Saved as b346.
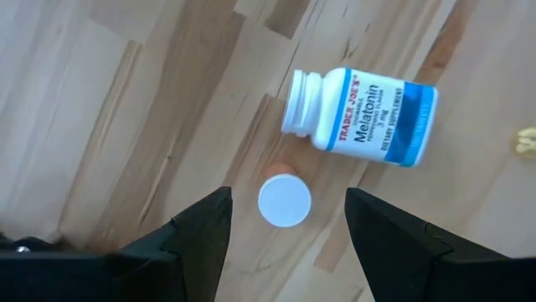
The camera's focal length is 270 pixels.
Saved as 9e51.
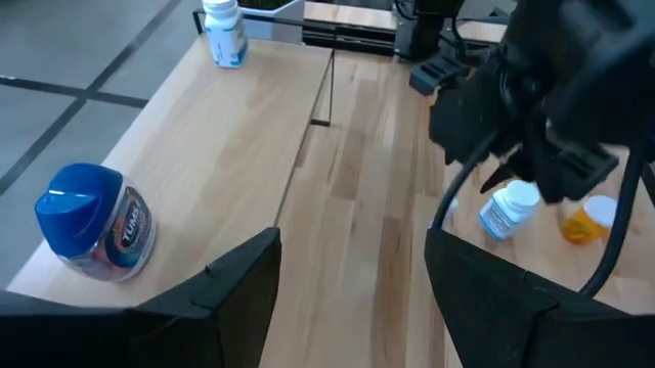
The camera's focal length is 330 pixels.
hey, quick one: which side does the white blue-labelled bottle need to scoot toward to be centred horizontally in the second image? Right
